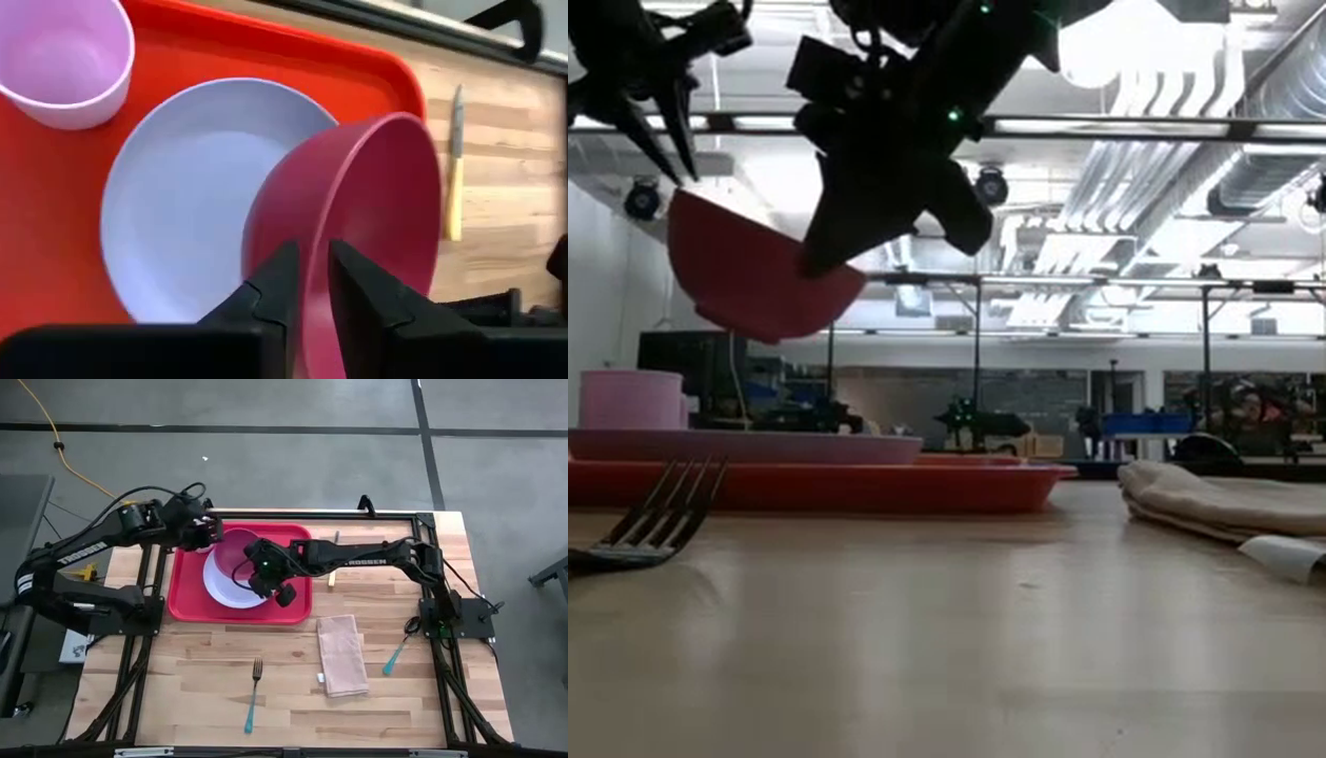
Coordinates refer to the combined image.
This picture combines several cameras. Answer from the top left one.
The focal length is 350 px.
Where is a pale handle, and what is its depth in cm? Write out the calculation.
Pixel: (455, 178)
Edges: (452, 240), (456, 159)
Apparent size = sqrt((456 - 452)^2 + (240 - 159)^2) = 81 px
Actual size: about 11.0 cm
Depth = focal length * actual size / apparent size = 350 * 11.0 / 81 = 47.5 cm
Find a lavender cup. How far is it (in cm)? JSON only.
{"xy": [44, 56], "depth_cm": 26.1}
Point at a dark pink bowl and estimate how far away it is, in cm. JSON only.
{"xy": [375, 215], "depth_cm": 20.7}
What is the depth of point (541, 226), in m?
0.563
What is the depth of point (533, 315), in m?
0.187
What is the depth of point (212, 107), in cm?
31.0
